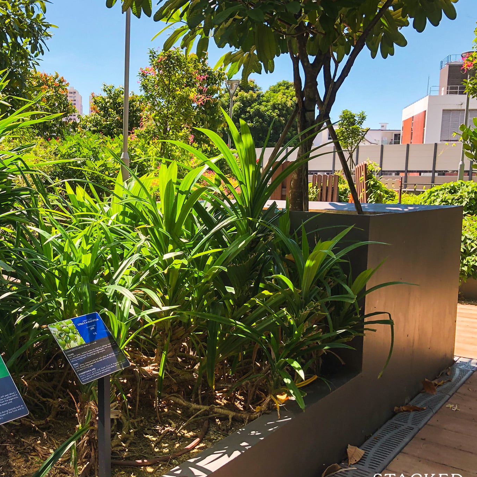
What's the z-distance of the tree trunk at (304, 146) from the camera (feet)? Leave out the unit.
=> 14.8
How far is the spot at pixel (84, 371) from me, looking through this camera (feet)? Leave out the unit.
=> 10.1
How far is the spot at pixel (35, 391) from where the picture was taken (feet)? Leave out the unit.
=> 11.6
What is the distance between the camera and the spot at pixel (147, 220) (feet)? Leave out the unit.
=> 12.3
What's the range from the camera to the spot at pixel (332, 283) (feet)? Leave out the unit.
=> 13.4
